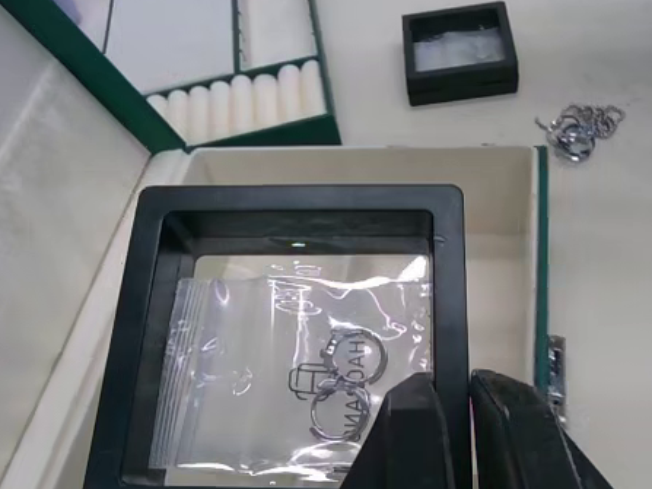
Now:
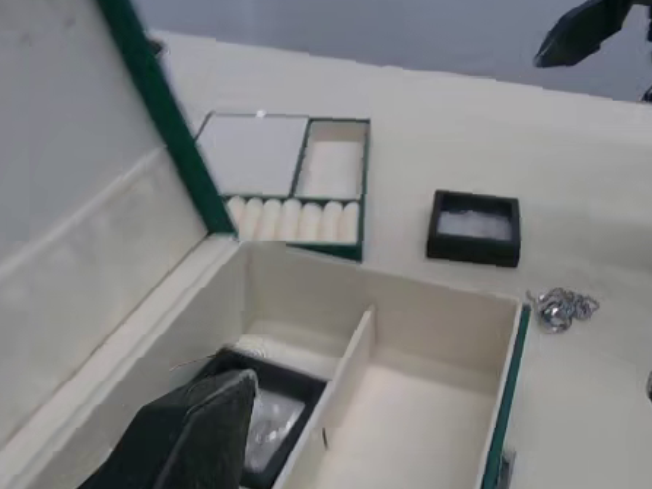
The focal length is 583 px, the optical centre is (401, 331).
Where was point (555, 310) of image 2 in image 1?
[572, 135]
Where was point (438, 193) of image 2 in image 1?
[406, 19]
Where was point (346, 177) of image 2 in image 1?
[293, 27]
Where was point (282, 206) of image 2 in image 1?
[230, 88]
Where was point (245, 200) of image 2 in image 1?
[186, 92]
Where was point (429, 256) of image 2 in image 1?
[413, 104]
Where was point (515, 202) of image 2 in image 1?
[501, 6]
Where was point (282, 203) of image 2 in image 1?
[229, 84]
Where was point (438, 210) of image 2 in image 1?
[410, 43]
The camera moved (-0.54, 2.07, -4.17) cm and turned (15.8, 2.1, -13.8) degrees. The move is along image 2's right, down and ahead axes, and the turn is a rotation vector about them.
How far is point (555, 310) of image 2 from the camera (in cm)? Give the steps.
Match in image 1: (572, 135)
Lens distortion: small
Without the rotation = (572, 135) rotated by (-15.8, -2.1, 13.8) degrees = (563, 343)
Disparity in y = 343 - 310 = 33 px
Pixels from centre = 343 - 331 = 12 px
Depth = (focal length * move down - pixels from centre * move ahead) / disparity = (583 * 2.07 - 12 * (-4.17)) / 33 = (1206.81 - (-50.04)) / 33 = 1256.85 / 33 = 38.1 cm
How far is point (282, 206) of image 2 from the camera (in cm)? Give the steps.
Match in image 1: (230, 88)
Lens distortion: small
Without the rotation = (230, 88) rotated by (-15.8, -2.1, 13.8) degrees = (261, 226)
Disparity in x = 261 - 282 = -21 px
Pixels from centre = 261 - 401 = -140 px
Depth = (focal length * move right - pixels from centre * move ahead) / disparity = (583 * (-0.54) - (-140) * (-4.17)) / (-21) = (-314.82 - 583.8) / (-21) = -898.62 / (-21) = 42.8 cm
